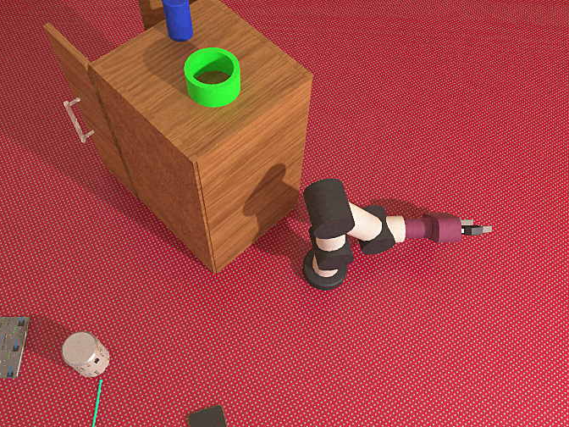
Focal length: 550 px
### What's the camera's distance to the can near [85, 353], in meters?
Approximately 1.15 meters.

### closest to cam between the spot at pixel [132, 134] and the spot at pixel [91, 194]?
The spot at pixel [132, 134].

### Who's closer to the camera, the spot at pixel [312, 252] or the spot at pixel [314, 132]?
The spot at pixel [312, 252].

